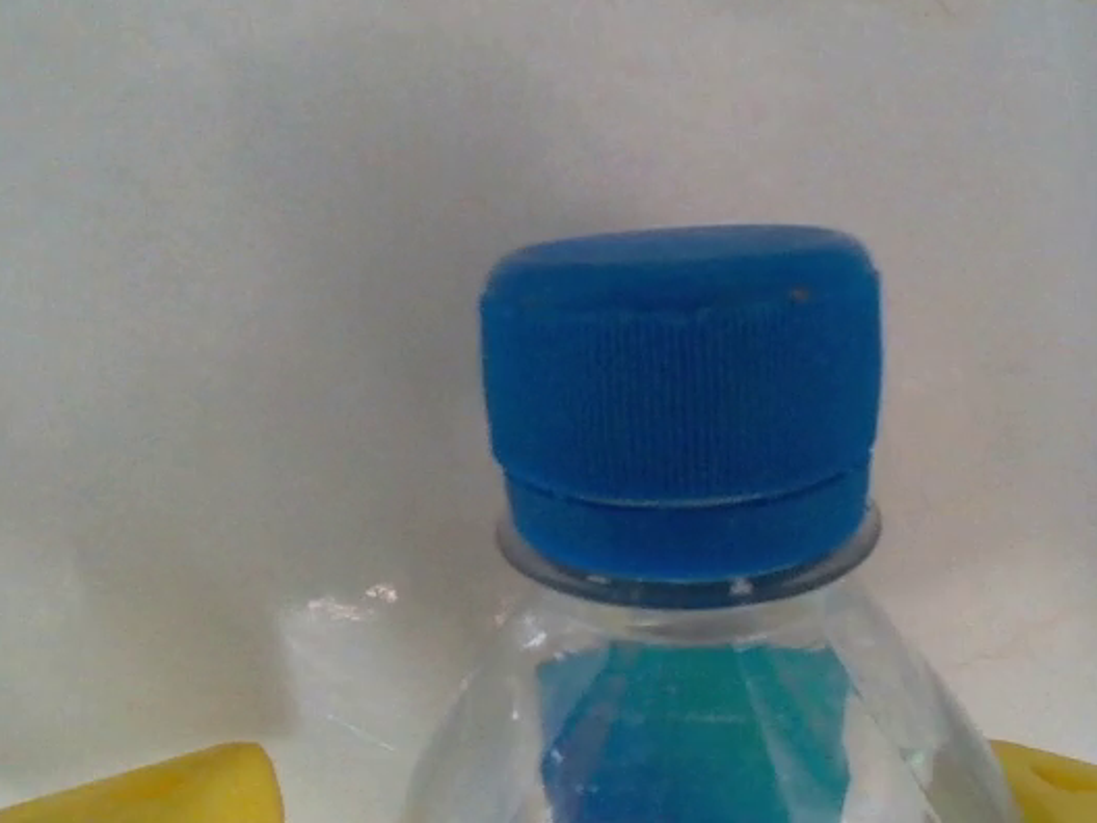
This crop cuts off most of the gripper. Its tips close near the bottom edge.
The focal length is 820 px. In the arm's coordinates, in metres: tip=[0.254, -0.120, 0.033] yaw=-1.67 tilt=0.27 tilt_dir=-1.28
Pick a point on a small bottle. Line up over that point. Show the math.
Small bottle: pixel (697, 774)
Spot straight below the gripper: (607, 785)
Error right in the picture ≈ 0.004 m
Error up in the picture ≈ 0.013 m
Picture right, in the arm's axes = (cos(yaw), sin(yaw)) = (cos(-1.67), sin(-1.67)) = (-0.099, -0.995)
Picture up, in the arm's axes = (-sin(yaw), cos(yaw)) = (0.995, -0.099)
Move = error right · picture right + error up · picture up = 0.004 · (-0.099, -0.995) + 0.013 · (0.995, -0.099) = (0.013, -0.005) m
Target = tip + move = (0.254, -0.120) + (0.013, -0.005) = (0.267, -0.125) m
Length of the move = √(0.013² + (-0.005)²) = 0.014 m
Lined up to begin with (within 0.02 m)? 0.014 < 0.02, so yes
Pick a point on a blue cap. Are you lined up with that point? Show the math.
Blue cap: pixel (682, 377)
Spot straight below the gripper: (607, 785)
Error right in the picture ≈ 0.004 m
Error up in the picture ≈ 0.049 m
Picture right, in the arm's axes = (cos(yaw), sin(yaw)) = (cos(-1.67), sin(-1.67)) = (-0.099, -0.995)
Picture up, in the arm's axes = (-sin(yaw), cos(yaw)) = (0.995, -0.099)
Move = error right · picture right + error up · picture up = 0.004 · (-0.099, -0.995) + 0.049 · (0.995, -0.099) = (0.048, -0.009) m
Target = tip + move = (0.254, -0.120) + (0.048, -0.009) = (0.302, -0.129) m
Length of the move = √(0.048² + (-0.009)²) = 0.049 m
Lined up (within 0.02 m)? 0.049 ≥ 0.02, so no
